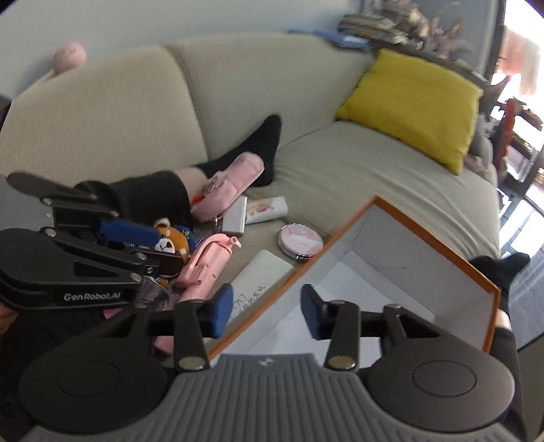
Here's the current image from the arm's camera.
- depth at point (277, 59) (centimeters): 53.3
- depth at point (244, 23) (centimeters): 61.1
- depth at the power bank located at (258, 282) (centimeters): 31.5
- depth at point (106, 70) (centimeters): 30.5
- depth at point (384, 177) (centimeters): 51.2
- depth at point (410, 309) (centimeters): 31.1
